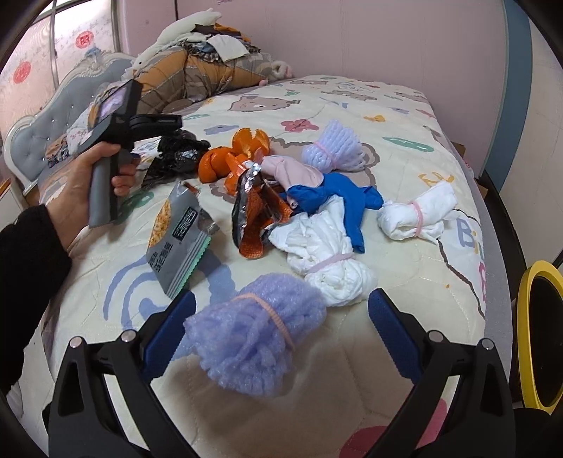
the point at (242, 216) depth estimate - 0.144 meters
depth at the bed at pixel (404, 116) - 0.486 meters
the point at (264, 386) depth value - 0.083 meters
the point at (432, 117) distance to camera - 0.574 meters
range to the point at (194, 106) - 0.891 meters
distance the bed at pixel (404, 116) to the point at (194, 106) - 0.934 meters
